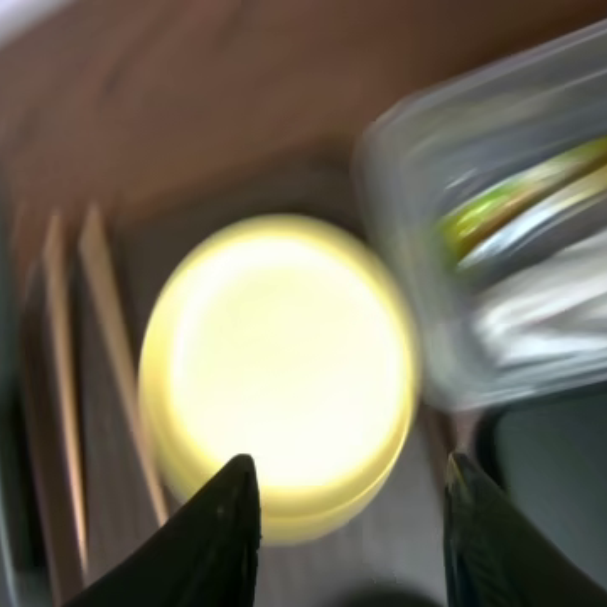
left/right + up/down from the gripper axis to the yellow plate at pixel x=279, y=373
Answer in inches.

left by 1.7, then down by 4.6

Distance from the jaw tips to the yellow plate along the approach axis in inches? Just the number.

9.0

